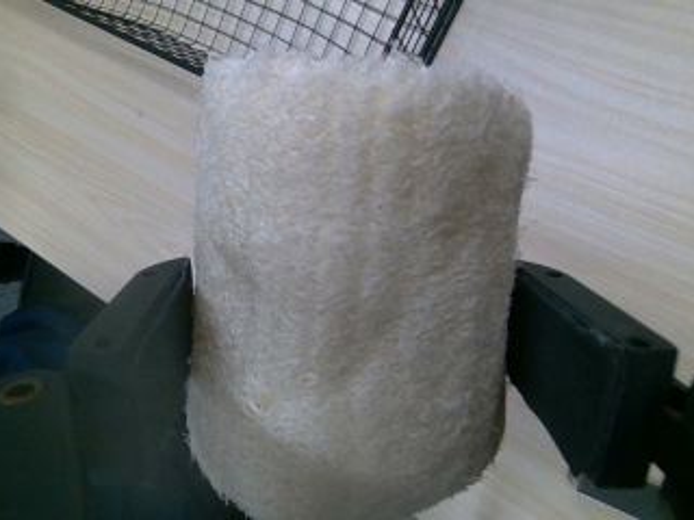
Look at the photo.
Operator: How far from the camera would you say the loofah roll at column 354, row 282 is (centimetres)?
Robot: 7.0 cm
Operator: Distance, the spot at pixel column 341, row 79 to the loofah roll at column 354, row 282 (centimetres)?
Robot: 2.8 cm
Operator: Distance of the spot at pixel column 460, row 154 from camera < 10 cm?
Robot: Yes
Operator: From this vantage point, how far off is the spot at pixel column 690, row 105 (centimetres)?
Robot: 23.4 cm
